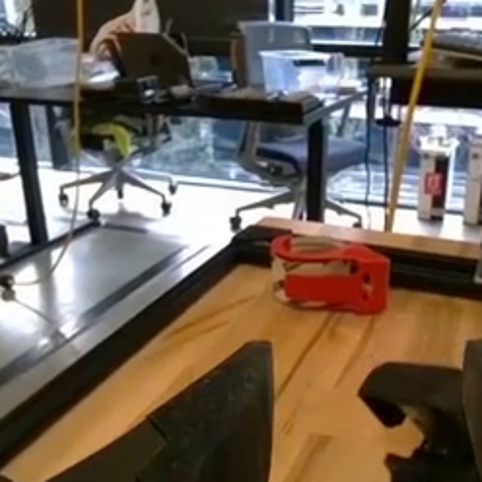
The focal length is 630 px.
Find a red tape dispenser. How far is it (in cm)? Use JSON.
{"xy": [333, 275], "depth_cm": 64.3}
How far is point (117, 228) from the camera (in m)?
3.333
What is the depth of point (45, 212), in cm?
332.3
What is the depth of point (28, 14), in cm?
381.0
